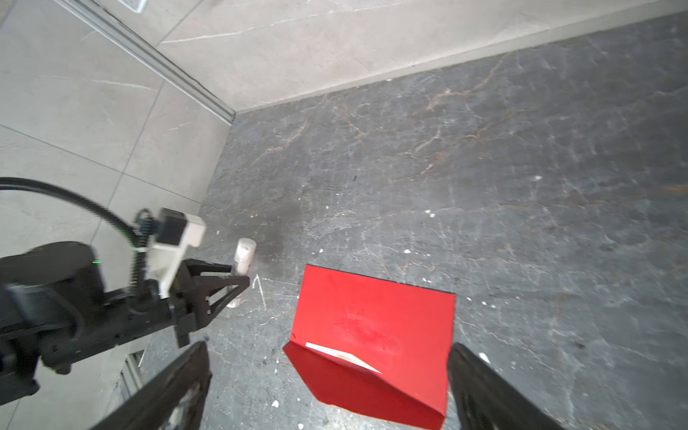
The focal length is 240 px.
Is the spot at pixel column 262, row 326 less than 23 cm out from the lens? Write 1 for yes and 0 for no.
0
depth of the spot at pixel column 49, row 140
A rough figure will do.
53 cm
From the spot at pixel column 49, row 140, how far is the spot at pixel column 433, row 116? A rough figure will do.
79 cm
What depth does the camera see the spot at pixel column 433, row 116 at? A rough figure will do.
34 cm
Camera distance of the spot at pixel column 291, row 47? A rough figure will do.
46 cm
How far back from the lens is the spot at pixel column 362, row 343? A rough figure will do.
30 cm
